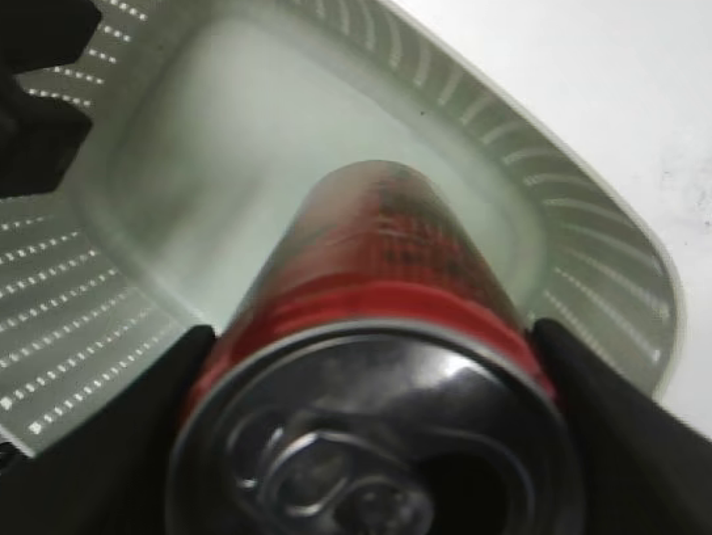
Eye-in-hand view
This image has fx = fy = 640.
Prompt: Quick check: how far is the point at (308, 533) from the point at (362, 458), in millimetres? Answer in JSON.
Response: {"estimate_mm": 14}

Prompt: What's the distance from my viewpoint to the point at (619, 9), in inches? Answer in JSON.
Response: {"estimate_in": 10.8}

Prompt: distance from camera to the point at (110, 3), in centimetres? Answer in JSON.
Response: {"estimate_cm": 23.7}

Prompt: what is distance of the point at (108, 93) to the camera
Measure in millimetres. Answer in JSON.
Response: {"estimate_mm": 266}

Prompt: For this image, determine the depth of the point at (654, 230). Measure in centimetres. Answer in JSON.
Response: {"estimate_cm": 28.5}

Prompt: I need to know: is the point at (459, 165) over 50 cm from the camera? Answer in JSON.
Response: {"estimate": false}

